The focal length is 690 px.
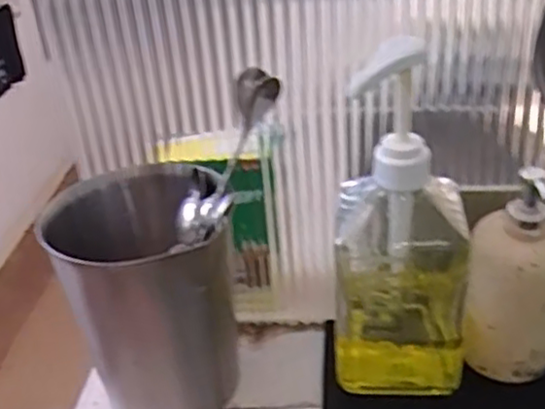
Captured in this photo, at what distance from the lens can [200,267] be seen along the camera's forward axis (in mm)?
481

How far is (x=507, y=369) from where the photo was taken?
0.551m

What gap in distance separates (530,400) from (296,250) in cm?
24.3

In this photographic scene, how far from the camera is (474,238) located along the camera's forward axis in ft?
1.753

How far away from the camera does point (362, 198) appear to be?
0.525 m

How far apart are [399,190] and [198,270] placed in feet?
0.507

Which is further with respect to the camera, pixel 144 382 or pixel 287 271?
pixel 287 271

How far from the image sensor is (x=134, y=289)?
0.479 m

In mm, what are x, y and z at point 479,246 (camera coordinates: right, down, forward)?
(161, 32, 530)

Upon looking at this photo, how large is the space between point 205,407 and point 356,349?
13.2 centimetres

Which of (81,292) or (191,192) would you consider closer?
(81,292)

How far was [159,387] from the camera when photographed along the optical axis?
556 mm

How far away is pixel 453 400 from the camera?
549 millimetres

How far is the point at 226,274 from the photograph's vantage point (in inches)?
19.70

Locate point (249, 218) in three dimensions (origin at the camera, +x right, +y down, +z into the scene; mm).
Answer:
(-21, 12, 617)

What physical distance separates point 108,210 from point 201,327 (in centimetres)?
13.5

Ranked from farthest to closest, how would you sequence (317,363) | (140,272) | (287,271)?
1. (287,271)
2. (317,363)
3. (140,272)

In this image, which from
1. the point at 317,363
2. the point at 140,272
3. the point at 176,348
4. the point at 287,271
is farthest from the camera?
the point at 287,271

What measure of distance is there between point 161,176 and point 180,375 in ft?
0.540

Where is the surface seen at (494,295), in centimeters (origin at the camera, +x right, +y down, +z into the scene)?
(17.1, 7.0, 52.2)

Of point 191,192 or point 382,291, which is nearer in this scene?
point 382,291

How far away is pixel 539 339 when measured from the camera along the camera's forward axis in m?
0.538

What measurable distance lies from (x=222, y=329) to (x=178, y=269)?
0.278ft
